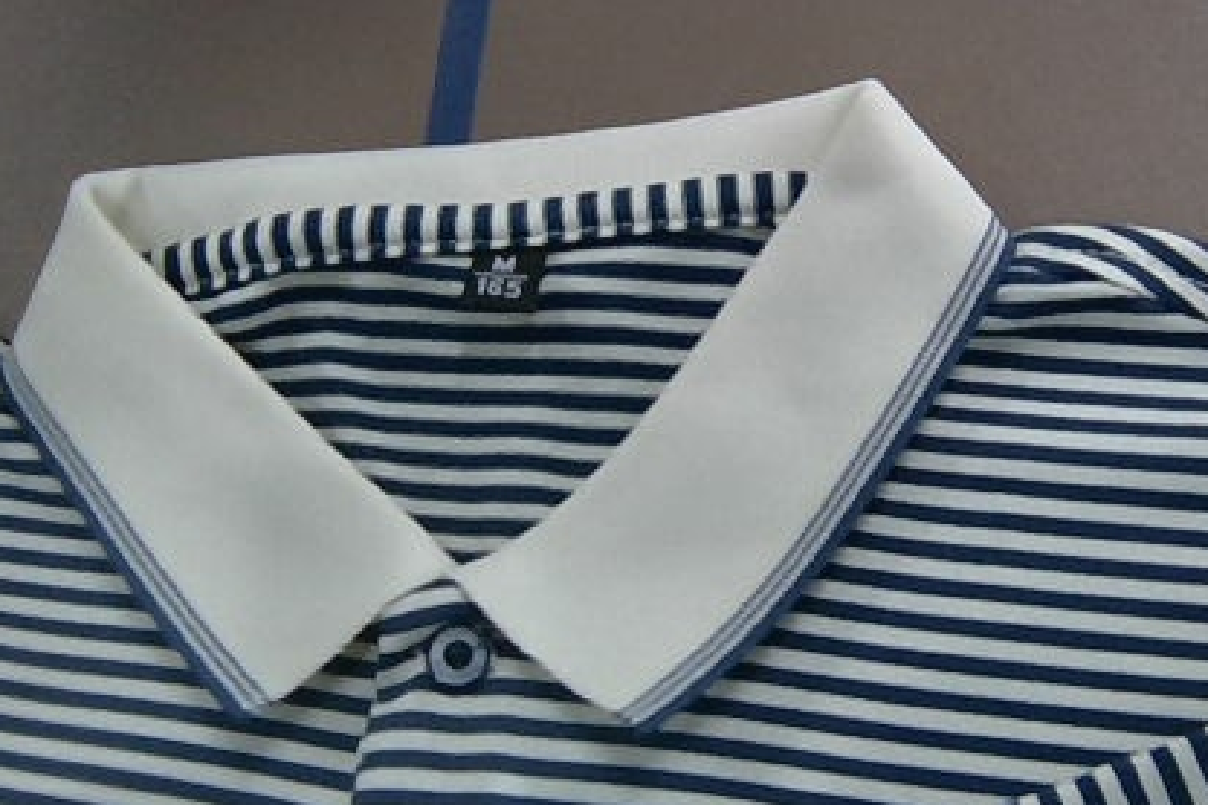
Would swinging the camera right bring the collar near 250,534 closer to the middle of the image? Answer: No.
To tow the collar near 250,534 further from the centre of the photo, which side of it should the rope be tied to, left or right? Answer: Left.
